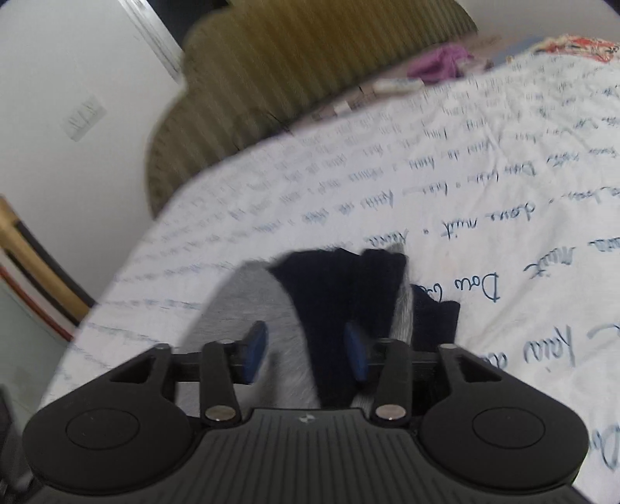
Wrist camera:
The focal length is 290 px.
estimated 3D distance, point (x=318, y=263) to point (x=118, y=223): 39 inches
point (x=445, y=99) vs point (x=540, y=297) farther: point (x=445, y=99)
distance from point (x=445, y=99) to point (x=402, y=224): 13 inches
farther from viewpoint point (x=318, y=263) vs point (x=197, y=192): point (x=197, y=192)
point (x=217, y=103) distance to camera: 36 inches
point (x=118, y=223) range from camera: 36 inches
depth reading for point (x=402, y=224): 11 inches
straight-line distance point (x=217, y=103) to point (x=540, y=297): 43 inches
